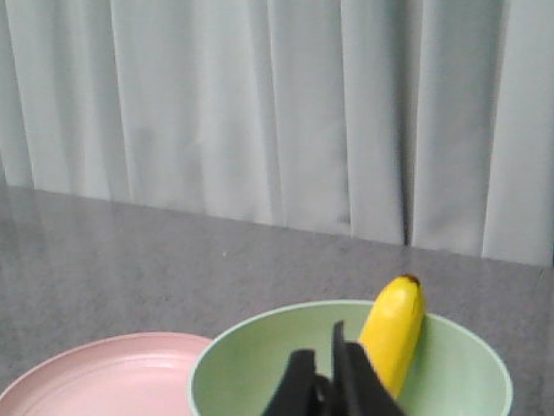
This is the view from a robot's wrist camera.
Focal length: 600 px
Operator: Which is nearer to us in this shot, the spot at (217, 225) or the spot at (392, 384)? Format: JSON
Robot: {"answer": "spot at (392, 384)"}
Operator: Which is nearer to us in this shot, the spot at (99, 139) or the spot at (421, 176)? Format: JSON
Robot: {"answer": "spot at (421, 176)"}
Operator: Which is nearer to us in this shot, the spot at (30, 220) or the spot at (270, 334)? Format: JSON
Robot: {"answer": "spot at (270, 334)"}
